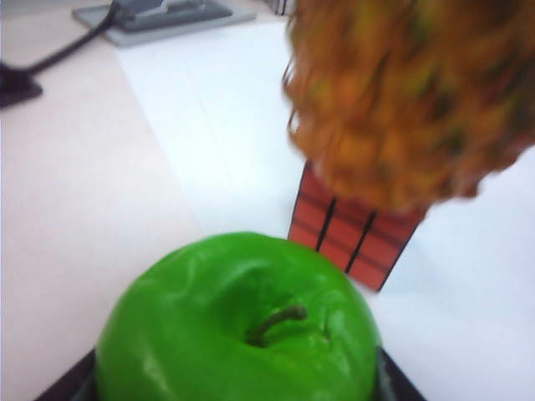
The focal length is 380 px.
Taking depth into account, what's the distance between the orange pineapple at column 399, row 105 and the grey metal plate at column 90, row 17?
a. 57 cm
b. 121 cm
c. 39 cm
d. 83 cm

c. 39 cm

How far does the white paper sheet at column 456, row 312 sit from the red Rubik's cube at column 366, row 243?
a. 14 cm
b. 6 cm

b. 6 cm

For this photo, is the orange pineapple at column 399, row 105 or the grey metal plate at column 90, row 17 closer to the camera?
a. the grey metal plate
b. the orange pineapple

b. the orange pineapple

